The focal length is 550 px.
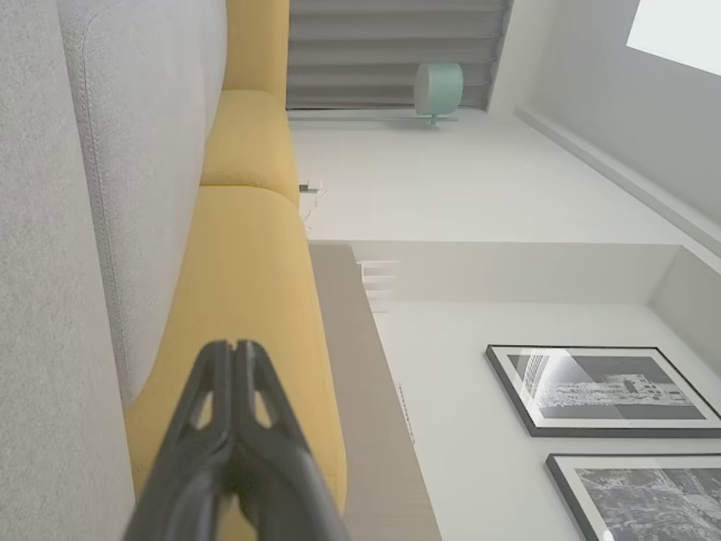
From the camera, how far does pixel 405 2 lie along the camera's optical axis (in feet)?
12.145

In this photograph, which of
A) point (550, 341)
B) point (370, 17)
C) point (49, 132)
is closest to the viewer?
point (49, 132)

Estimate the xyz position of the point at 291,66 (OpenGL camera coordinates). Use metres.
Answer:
(-0.467, 1.359, -3.725)

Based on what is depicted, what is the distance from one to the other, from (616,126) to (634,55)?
0.349 metres

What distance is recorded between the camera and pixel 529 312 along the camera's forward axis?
2412 mm

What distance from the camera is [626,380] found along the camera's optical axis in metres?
2.035

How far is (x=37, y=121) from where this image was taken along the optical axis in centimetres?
29.0

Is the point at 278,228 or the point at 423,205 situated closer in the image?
the point at 278,228

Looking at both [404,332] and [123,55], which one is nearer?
[123,55]

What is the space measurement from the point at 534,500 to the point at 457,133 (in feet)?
8.233

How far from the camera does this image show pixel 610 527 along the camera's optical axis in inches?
57.72

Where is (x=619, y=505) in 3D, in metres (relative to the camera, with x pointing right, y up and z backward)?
(0.656, -0.609, -1.531)

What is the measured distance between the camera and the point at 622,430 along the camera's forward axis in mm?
1814

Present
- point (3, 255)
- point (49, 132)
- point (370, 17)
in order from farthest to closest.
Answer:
point (370, 17) > point (49, 132) > point (3, 255)

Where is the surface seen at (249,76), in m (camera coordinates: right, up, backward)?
(-0.560, 0.987, -2.792)

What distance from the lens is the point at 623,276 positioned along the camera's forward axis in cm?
247.2

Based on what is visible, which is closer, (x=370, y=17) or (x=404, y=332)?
(x=404, y=332)

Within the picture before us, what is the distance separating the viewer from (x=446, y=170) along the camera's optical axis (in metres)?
2.982

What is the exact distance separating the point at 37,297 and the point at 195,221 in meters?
1.211

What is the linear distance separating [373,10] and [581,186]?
68.23 inches

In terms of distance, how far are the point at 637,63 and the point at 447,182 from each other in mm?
1173

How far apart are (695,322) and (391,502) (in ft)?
5.510

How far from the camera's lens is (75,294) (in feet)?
1.125
